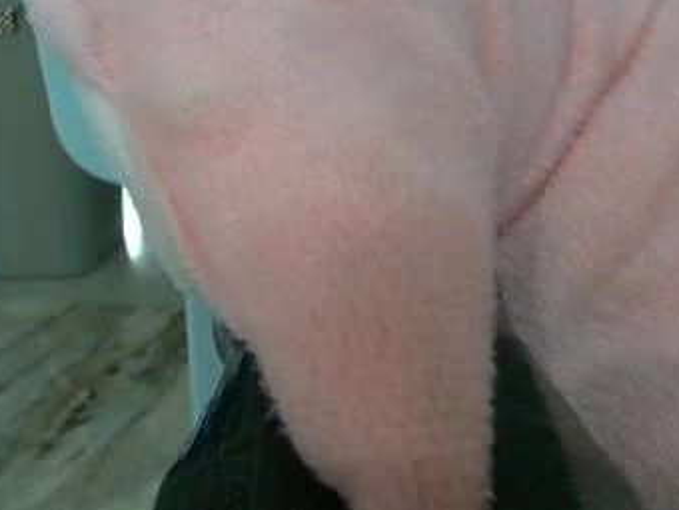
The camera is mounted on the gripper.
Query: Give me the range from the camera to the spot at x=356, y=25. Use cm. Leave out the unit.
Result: 7.1
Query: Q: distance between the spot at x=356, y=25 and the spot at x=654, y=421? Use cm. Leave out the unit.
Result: 5.2
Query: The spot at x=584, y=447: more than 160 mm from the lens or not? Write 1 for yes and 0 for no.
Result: 0
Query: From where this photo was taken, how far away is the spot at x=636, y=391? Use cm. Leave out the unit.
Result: 8.9
